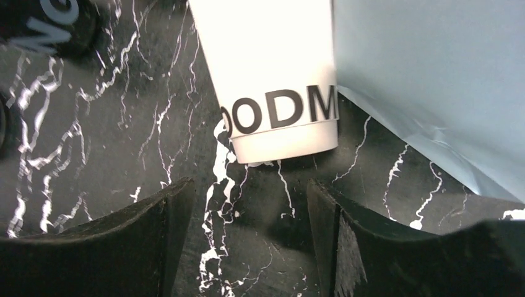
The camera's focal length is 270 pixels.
Input: Sweeping across the picture rightward, which of the black-lidded cup at 48,27 or the white cup at 267,43 gets touched first?
(A) the white cup (B) the black-lidded cup
Output: B
Input: Swinging the camera to the right, is the black-lidded cup at 48,27 lost from view earlier or later than the middle of the current shot?
(A) later (B) earlier
Output: B
Input: If a point cloud filter discards everything beyond a cutoff distance, which of the black-lidded cup at 48,27 or the white cup at 267,43 could survive while the other is cut?
(A) the white cup (B) the black-lidded cup
Output: A
Input: First claim: the black-lidded cup at 48,27 is closer to the camera than the white cup at 267,43. Second claim: the white cup at 267,43 is closer to the camera than the black-lidded cup at 48,27. Which should be accepted, the second claim or the first claim?
(A) the second claim (B) the first claim
Output: A
